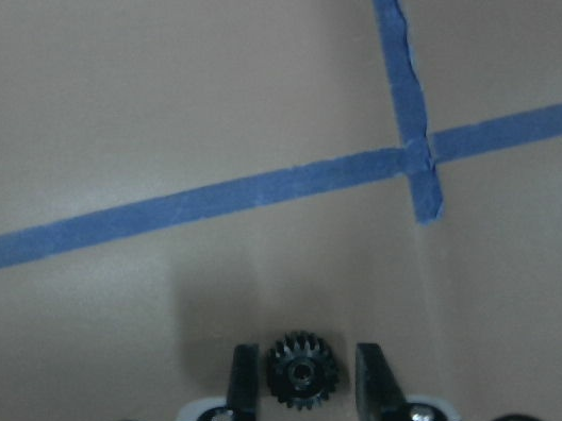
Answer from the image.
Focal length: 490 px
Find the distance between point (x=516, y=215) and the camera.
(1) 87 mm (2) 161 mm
2
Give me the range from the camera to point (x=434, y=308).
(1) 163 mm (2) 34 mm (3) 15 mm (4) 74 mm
1
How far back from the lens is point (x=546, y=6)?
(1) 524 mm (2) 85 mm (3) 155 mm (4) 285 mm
3
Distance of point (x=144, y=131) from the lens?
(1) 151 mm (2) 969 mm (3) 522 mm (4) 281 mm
1
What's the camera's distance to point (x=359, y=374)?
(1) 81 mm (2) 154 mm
2
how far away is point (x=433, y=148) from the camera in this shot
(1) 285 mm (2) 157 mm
2
